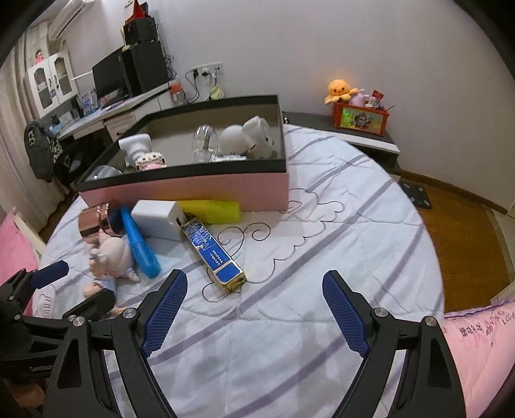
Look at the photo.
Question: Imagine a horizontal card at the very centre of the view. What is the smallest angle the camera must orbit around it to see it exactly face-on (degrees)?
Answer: 44

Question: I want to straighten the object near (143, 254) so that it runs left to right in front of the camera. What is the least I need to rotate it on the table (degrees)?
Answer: 45

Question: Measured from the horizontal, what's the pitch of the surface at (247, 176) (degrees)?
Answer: 83

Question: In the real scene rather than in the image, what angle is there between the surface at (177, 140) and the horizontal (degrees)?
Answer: 3

